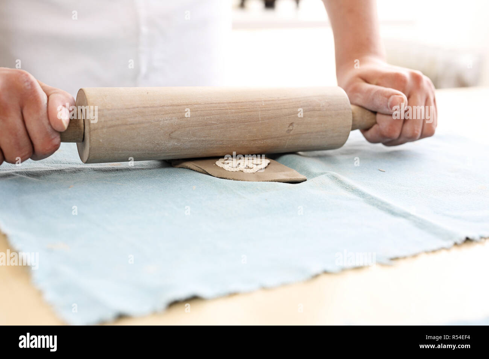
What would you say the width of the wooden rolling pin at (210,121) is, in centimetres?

Something like 6.7 centimetres.

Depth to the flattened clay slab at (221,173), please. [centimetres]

Maybe 69.0 centimetres.

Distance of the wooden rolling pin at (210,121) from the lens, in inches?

27.6 inches or so.

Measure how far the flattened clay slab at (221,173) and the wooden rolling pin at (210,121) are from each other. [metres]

I get 0.055 metres.

